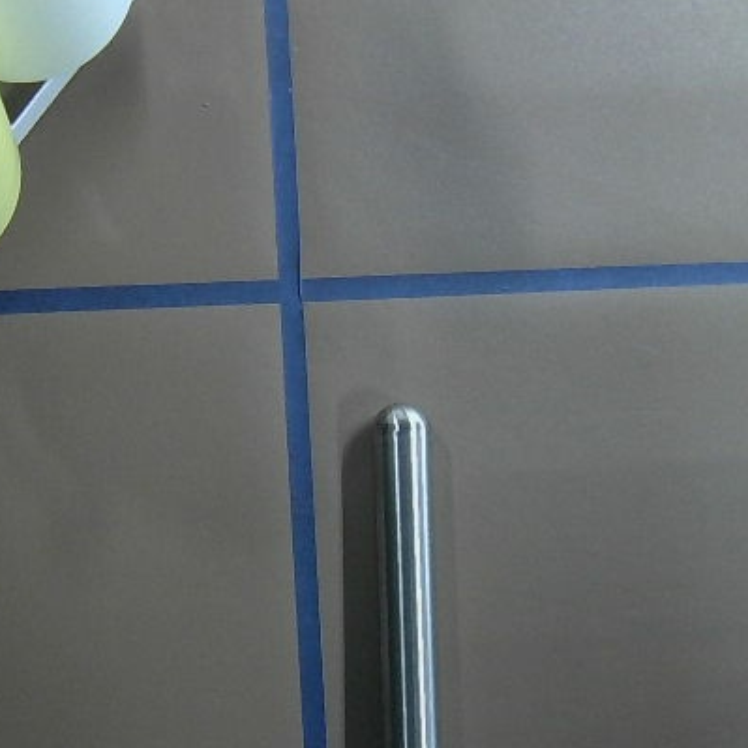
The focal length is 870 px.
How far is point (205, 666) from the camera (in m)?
0.363
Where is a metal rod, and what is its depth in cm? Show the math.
Pixel: (403, 507)
Edge pixels: (383, 620), (431, 618)
Apparent size = √((431 - 383)² + (620 - 618)²) = 48 px
True size ≈ 2.0 cm
Depth = focal length × true size / apparent size = 870 × 2.0 / 48 = 36.2 cm
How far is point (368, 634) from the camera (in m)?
0.369
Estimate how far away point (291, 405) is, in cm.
36.5
